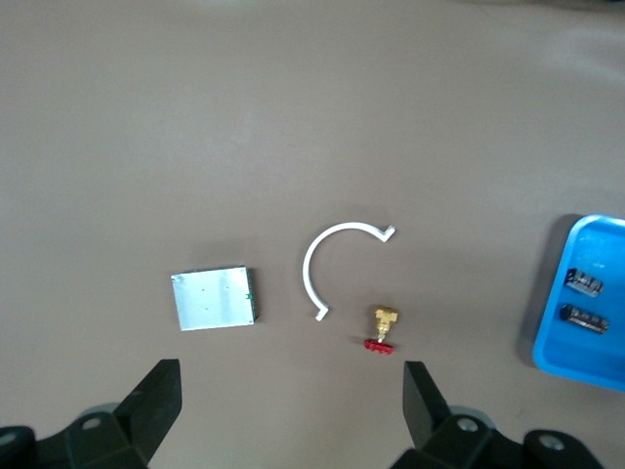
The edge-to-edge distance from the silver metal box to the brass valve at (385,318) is 18.7cm.
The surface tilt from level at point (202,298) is 0°.
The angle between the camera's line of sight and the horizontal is 82°.
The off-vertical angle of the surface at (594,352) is 89°.
